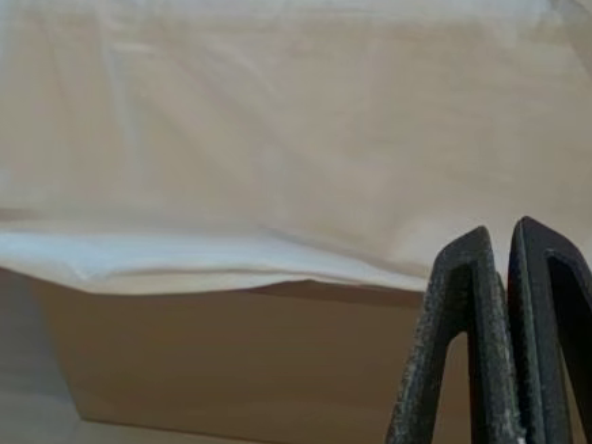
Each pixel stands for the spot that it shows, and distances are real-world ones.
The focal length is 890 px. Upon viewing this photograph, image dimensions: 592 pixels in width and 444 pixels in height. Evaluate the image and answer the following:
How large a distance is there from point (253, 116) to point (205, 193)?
8.5 cm

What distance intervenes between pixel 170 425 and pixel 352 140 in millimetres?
508

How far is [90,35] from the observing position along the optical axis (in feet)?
2.27

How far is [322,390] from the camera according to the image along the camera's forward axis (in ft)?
3.02

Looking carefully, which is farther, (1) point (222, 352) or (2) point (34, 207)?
(1) point (222, 352)

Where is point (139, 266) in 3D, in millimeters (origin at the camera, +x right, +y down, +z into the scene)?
(-126, 39, 753)

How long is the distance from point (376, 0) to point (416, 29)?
0.111 ft

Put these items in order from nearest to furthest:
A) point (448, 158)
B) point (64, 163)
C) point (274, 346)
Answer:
point (448, 158) < point (64, 163) < point (274, 346)

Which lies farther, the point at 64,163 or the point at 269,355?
the point at 269,355

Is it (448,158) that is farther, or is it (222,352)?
(222,352)

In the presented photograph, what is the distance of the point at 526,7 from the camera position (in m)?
0.58

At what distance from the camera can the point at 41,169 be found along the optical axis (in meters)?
0.77

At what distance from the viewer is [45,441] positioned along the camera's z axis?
1.04 meters

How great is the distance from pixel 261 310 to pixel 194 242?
146mm

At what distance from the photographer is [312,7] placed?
2.063 feet

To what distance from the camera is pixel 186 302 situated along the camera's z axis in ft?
2.88

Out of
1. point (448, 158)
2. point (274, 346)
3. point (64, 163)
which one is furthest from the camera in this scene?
point (274, 346)

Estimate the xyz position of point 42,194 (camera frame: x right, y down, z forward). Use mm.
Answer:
(-209, -21, 781)

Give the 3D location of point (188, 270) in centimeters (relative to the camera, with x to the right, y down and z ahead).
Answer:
(-8.5, 4.2, 74.2)

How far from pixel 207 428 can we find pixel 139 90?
459 millimetres

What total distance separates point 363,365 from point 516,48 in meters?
0.39

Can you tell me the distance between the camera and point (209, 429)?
3.328 ft

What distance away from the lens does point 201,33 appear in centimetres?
66.1
